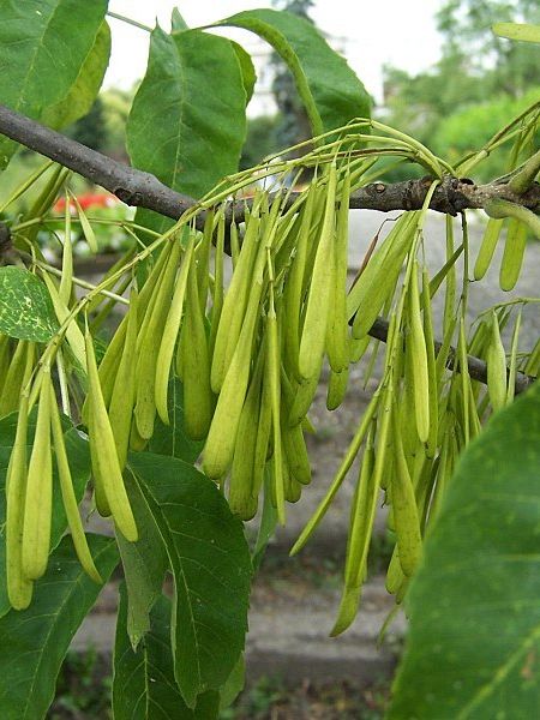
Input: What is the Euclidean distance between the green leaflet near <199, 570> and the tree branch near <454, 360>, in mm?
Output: About 90 mm.
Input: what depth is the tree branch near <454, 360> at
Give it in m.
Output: About 0.393 m.
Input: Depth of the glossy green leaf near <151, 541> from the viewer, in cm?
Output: About 40.2 cm.
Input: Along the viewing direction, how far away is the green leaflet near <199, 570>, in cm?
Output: About 40.7 cm.
